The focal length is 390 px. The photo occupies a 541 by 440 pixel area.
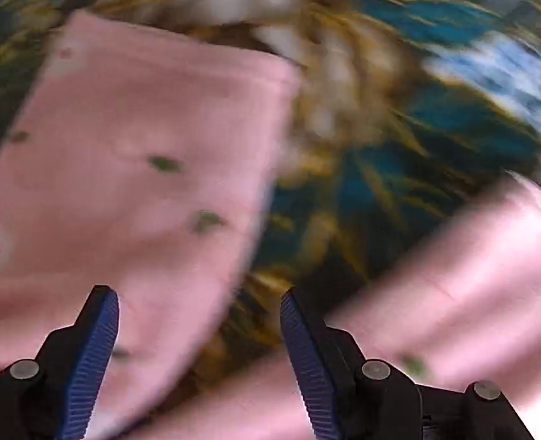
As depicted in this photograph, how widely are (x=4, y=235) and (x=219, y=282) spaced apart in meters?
0.146

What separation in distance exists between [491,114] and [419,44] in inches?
2.24

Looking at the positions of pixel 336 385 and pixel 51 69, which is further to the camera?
pixel 51 69

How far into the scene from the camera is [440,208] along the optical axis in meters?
0.187

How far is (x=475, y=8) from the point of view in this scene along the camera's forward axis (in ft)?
0.655

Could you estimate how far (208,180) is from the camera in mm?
199

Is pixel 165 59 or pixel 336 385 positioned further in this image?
pixel 165 59

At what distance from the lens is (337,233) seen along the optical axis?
0.190 m

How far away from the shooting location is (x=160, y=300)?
0.613ft

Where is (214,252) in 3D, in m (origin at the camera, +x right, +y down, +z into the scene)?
(-0.027, 0.016, 0.193)

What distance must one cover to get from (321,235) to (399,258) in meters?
0.040

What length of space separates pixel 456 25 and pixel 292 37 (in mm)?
104

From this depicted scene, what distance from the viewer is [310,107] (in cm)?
20.1

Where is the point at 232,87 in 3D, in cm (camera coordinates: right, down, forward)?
(-1.9, -7.2, 20.7)

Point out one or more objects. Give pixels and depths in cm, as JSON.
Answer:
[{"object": "blanket", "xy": [476, 48], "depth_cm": 19.6}]

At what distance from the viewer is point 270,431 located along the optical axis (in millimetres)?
164

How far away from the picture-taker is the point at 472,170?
18.7cm

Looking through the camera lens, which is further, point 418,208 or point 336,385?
point 418,208
